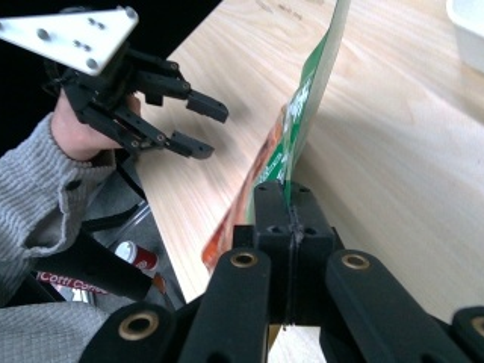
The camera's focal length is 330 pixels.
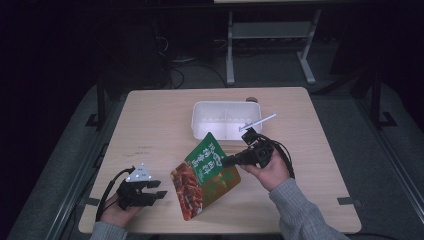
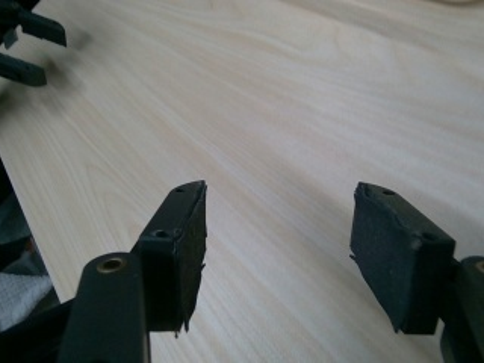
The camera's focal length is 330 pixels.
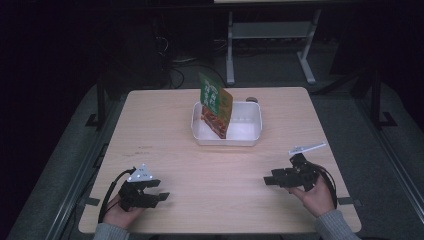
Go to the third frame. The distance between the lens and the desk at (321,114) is 7.3 inches.
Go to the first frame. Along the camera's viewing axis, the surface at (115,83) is 11.4 inches out.
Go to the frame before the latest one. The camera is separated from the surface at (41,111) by 13.6 inches.
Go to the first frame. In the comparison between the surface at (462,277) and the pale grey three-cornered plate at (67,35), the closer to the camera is the surface at (462,277).
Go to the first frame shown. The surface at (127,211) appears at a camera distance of 56.1 inches.
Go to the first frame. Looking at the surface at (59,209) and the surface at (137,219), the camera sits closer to the surface at (59,209).
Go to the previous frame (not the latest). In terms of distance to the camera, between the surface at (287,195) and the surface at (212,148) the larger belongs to the surface at (212,148).
